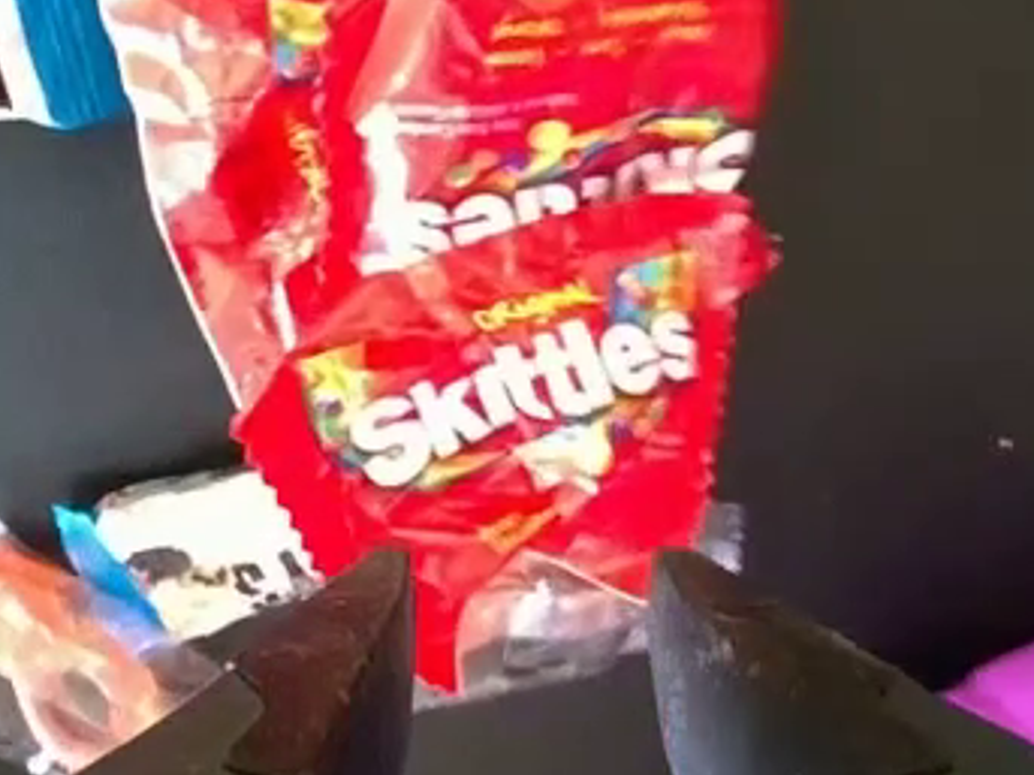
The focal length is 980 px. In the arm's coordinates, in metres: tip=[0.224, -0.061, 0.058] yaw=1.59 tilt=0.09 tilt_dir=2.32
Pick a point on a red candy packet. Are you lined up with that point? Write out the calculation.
Red candy packet: pixel (477, 429)
Going straight down, the gripper lands at: (501, 474)
Gap right in the picture ≈ -0.004 m
Gap up in the picture ≈ 0.007 m
Picture right, in the arm's axes = (cos(yaw), sin(yaw)) = (cos(1.59), sin(1.59)) = (-0.019, 1.000)
Picture up, in the arm's axes = (-sin(yaw), cos(yaw)) = (-1.000, -0.019)
Move = gap right × picture right + gap up × picture up = -0.004 × (-0.019, 1.000) + 0.007 × (-1.000, -0.019) = (-0.007, -0.004) m
Goal = tip + move = (0.224, -0.061) + (-0.007, -0.004) = (0.217, -0.065) m
Length of the move = √((-0.007)² + (-0.004)²) = 0.008 m
Lined up (within 0.02 m)? 0.008 < 0.02, so yes
